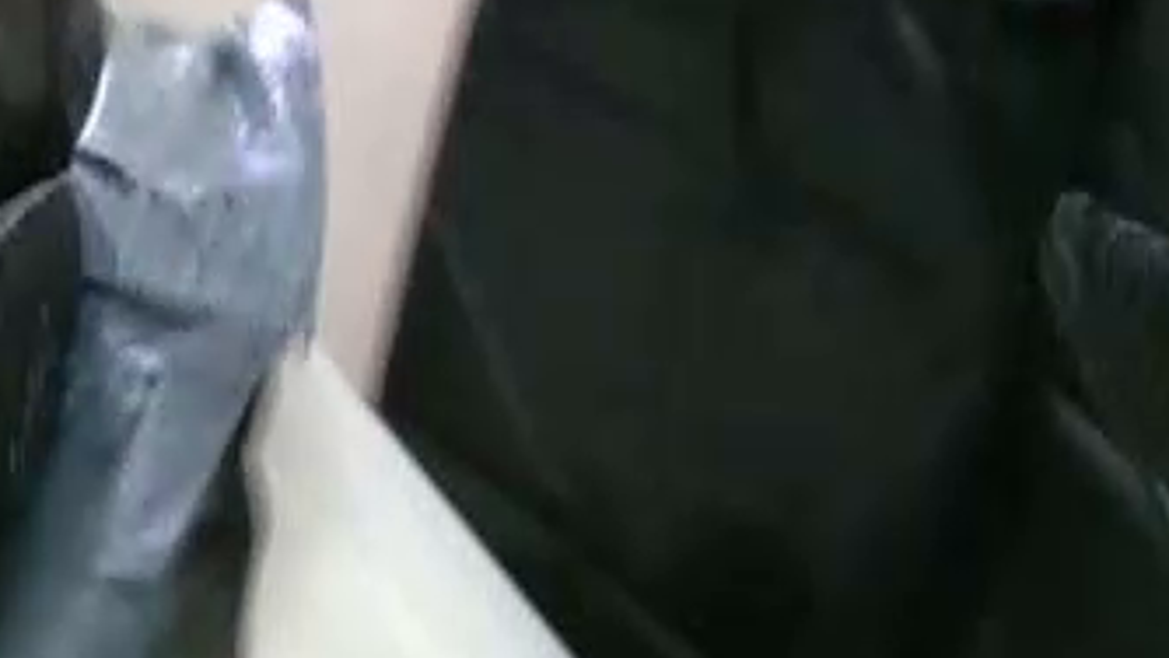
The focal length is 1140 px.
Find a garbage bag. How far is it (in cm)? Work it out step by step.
Location: (775, 113)
Opposite edges: (468, 65), (1076, 168)
Size in pixels = √((1076 - 468)² + (168 - 65)²) = 617 px
Physical size ≈ 19.1 cm
Depth = focal length × physical size / size in pixels = 1140 × 19.1 / 617 = 35.3 cm
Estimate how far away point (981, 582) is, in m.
0.299
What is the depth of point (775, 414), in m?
0.357
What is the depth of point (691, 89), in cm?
37.1
